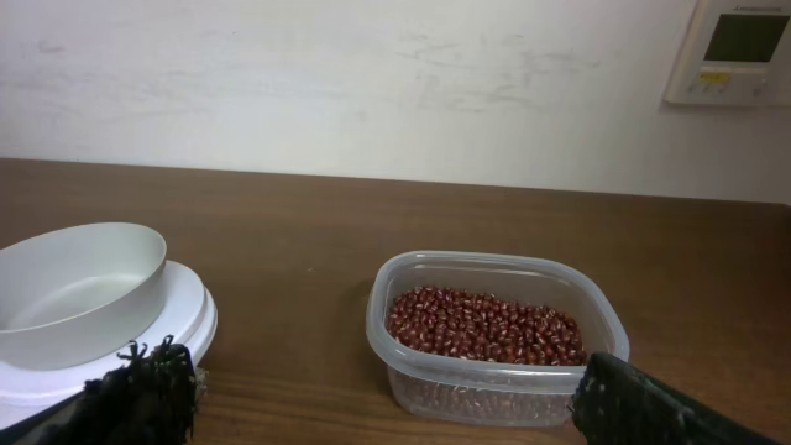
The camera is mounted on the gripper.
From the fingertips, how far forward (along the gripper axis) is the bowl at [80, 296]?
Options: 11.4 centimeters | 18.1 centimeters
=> 18.1 centimeters
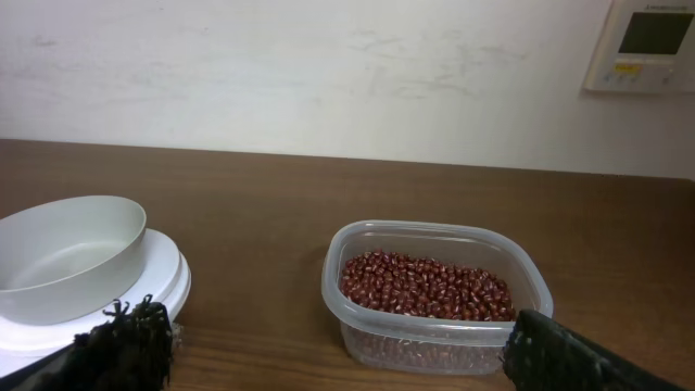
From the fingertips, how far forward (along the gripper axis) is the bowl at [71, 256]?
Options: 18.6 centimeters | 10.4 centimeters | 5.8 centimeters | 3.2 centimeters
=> 18.6 centimeters
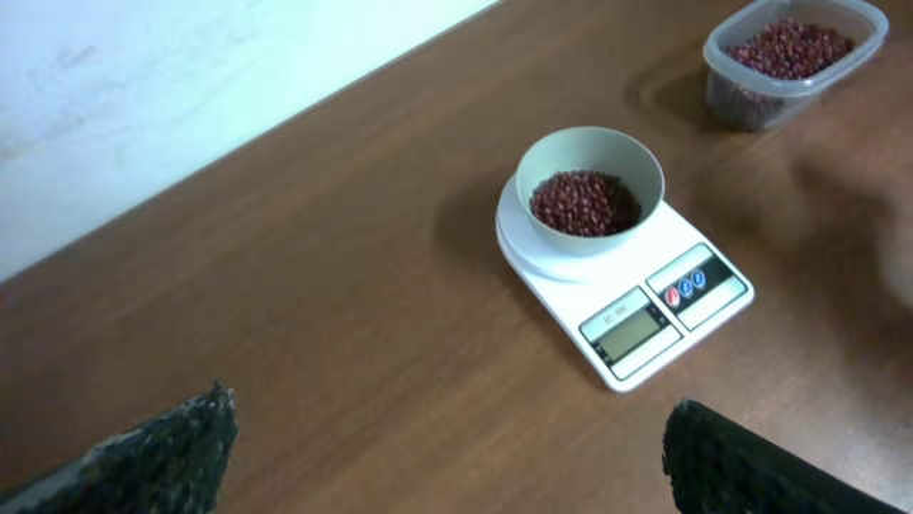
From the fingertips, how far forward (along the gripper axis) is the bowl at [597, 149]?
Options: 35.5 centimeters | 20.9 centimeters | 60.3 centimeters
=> 35.5 centimeters
